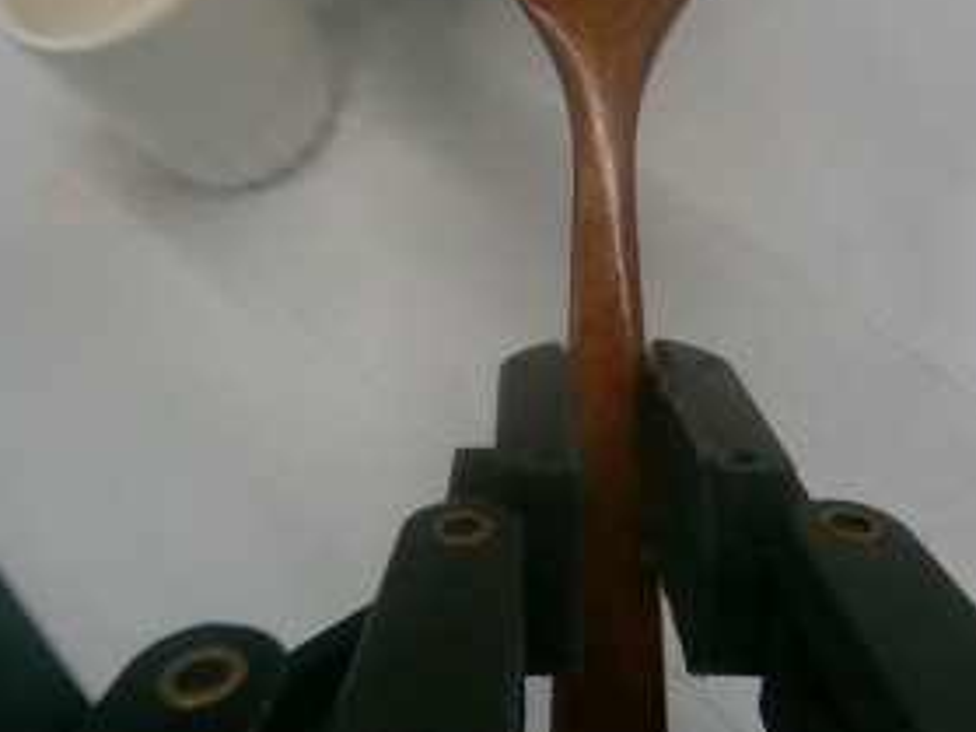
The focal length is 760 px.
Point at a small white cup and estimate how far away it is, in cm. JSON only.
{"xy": [159, 50], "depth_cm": 17.6}
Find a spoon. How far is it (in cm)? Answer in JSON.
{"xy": [606, 169], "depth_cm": 11.7}
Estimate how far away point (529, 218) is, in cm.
21.3
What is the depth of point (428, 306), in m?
0.211
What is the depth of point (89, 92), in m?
0.188
